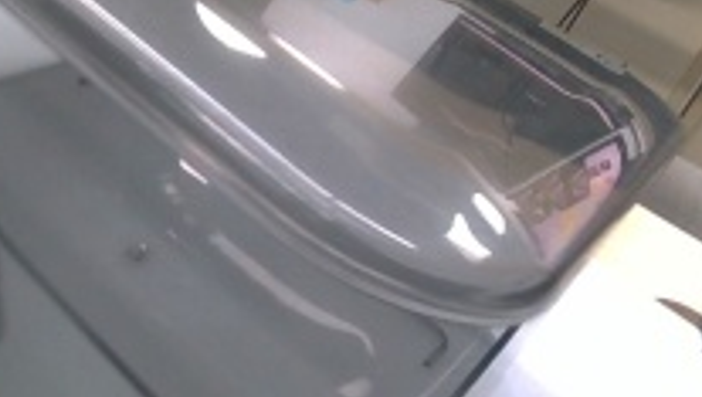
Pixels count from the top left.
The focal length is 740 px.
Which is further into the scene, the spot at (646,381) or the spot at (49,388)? the spot at (646,381)
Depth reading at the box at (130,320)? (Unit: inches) 9.0 inches
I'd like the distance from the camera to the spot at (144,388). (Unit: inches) 4.1 inches
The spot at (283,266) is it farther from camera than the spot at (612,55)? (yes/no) no
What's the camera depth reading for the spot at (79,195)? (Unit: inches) 10.3 inches
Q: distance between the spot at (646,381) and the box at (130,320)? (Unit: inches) 7.3 inches
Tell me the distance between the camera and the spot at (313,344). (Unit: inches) 9.7 inches
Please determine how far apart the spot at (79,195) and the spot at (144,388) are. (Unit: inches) 6.9 inches
